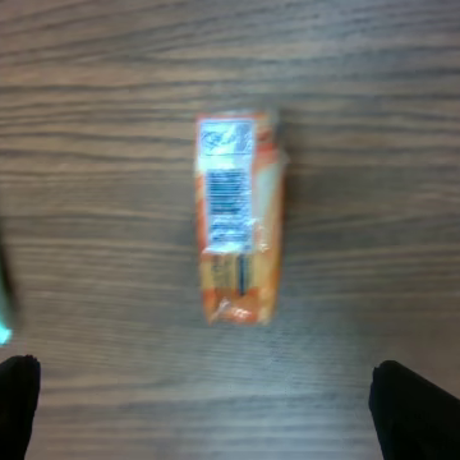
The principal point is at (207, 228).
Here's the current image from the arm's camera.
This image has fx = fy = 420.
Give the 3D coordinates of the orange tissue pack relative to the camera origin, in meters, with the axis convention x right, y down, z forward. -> [0.011, -0.020, 0.132]
